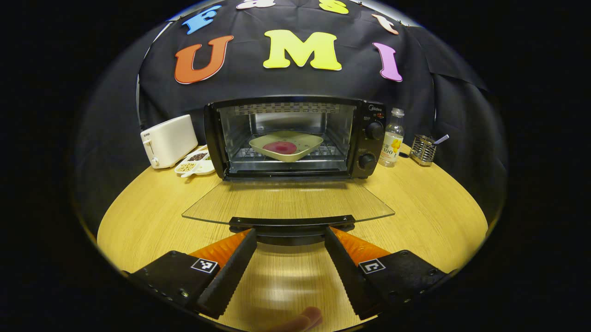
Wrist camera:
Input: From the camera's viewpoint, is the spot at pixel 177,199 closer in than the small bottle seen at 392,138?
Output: Yes.
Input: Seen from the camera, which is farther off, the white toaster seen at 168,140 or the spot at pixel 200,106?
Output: The spot at pixel 200,106.
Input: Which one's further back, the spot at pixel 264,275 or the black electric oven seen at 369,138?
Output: The black electric oven seen at 369,138.
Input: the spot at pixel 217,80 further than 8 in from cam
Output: Yes.
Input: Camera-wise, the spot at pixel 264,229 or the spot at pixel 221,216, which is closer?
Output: The spot at pixel 264,229.
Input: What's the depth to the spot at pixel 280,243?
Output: 5.6 in.
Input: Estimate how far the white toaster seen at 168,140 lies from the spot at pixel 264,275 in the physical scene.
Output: 18.7 in.
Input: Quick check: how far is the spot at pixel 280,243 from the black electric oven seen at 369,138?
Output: 9.2 in.
